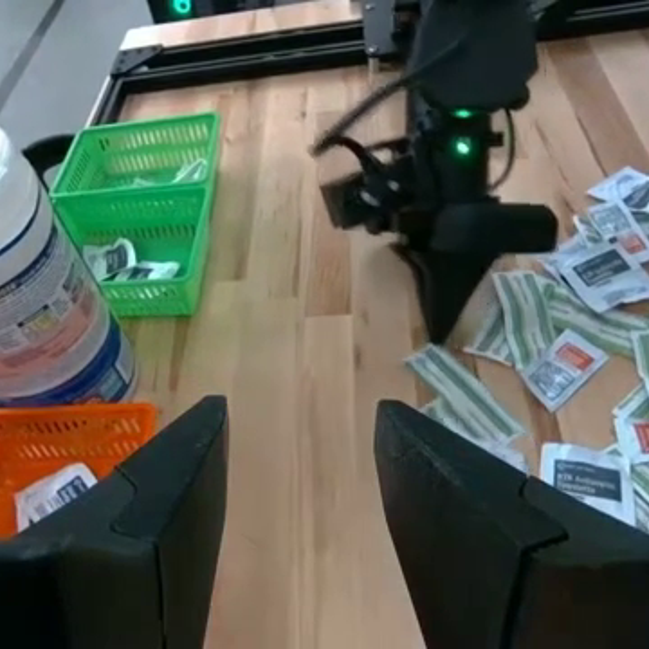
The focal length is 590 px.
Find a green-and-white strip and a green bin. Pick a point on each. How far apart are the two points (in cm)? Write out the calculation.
Green-and-white strip: pixel (475, 408), depth ≈ 40.5 cm
Green bin: pixel (130, 154), depth ≈ 64.0 cm
Gap across the image ≈ 38.2 cm
Depth gap = 64.0 - 40.5 = 23.5 cm
Total distance = √(gap across the image² + depth gap²) = √(38.2² + 23.5²) = 44.8 cm
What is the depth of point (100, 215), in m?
0.562
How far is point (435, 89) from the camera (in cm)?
31.4
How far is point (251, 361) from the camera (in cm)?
46.7
